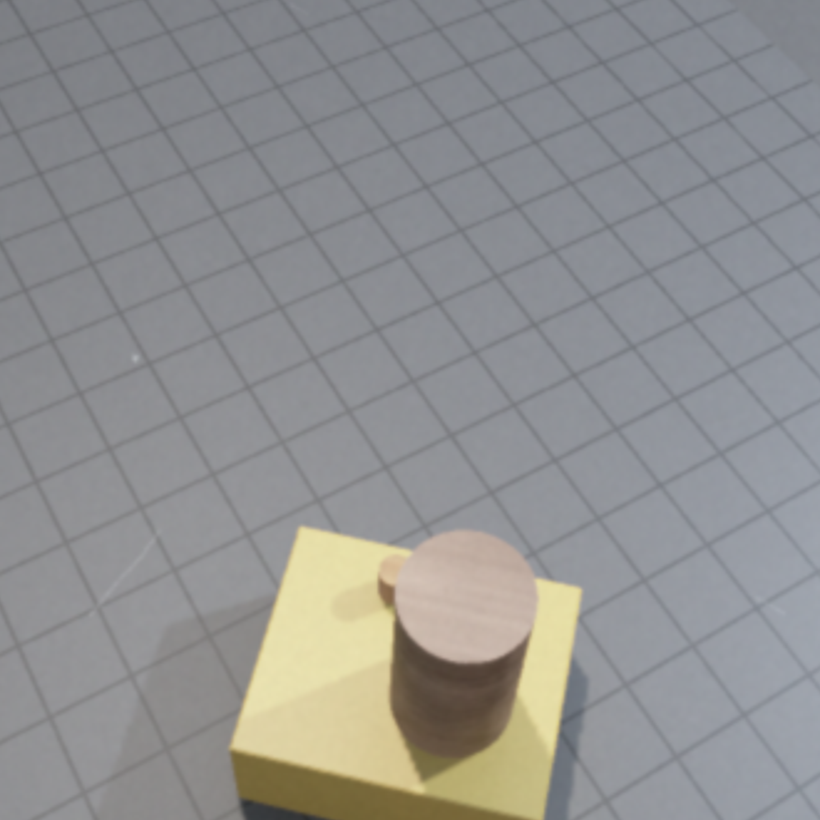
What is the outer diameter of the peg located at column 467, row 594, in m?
~0.029 meters
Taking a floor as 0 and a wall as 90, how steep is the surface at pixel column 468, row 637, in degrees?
~0°
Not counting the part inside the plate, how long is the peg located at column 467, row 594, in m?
~0.053 meters
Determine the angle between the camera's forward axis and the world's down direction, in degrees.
~33°
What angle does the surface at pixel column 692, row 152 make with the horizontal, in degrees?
~0°
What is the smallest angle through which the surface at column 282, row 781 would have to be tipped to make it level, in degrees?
~90°
